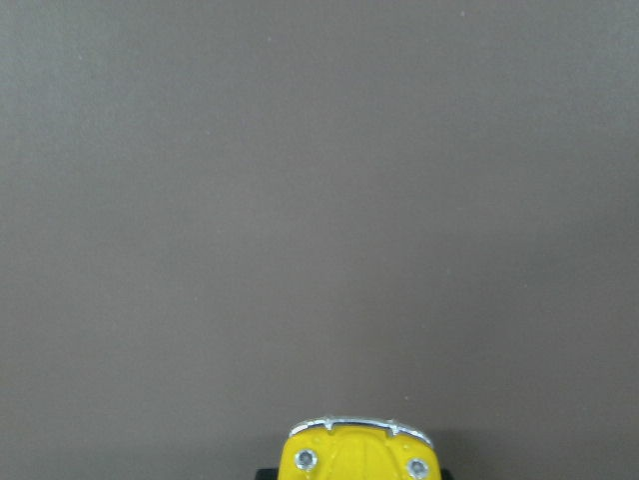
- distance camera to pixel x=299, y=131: 7.4 inches
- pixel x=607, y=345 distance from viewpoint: 7.4 inches
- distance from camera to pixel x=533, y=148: 7.3 inches
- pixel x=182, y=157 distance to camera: 7.5 inches
